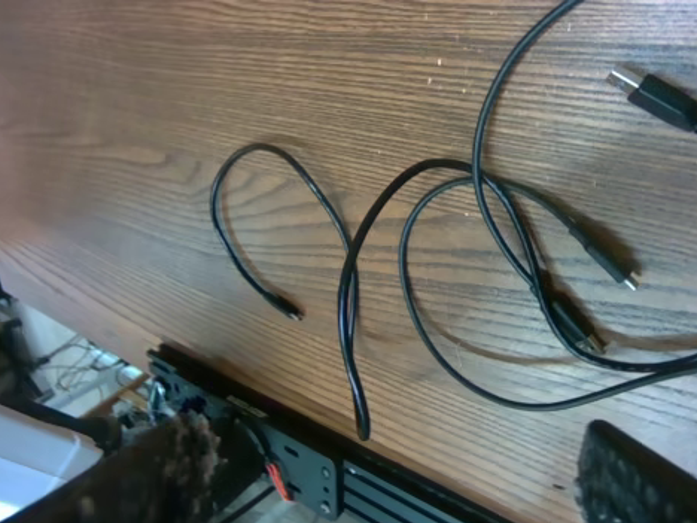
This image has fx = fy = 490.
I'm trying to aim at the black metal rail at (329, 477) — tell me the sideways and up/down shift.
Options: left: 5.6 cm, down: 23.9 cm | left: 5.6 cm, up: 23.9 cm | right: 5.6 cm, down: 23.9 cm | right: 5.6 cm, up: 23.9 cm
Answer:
left: 5.6 cm, down: 23.9 cm
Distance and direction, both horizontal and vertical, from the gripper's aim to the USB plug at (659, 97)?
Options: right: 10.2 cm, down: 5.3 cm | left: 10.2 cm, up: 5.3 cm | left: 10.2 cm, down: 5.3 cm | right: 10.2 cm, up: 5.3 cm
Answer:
right: 10.2 cm, up: 5.3 cm
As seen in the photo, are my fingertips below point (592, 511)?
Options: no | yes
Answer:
no
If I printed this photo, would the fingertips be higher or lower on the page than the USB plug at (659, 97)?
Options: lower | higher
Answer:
lower
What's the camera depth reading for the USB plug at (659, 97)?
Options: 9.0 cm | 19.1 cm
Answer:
19.1 cm
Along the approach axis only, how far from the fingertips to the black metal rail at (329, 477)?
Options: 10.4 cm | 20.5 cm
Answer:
20.5 cm
